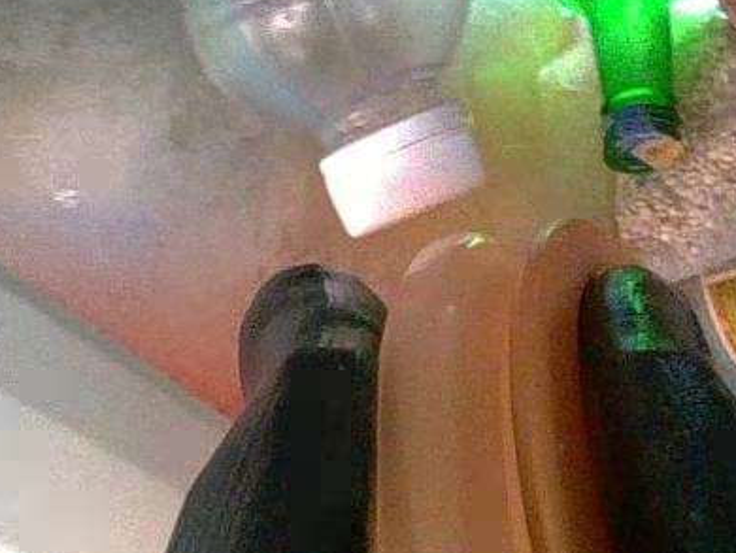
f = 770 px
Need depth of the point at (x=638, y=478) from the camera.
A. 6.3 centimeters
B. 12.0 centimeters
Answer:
A
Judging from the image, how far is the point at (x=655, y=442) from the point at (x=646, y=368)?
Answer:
1.0 centimeters
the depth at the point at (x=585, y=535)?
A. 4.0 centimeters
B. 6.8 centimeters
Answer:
B
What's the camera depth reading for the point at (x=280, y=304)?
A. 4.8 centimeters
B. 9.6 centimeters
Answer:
B
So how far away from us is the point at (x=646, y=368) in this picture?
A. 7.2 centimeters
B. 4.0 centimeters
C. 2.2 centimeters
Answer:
A
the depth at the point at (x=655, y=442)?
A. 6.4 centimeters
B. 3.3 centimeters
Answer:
A
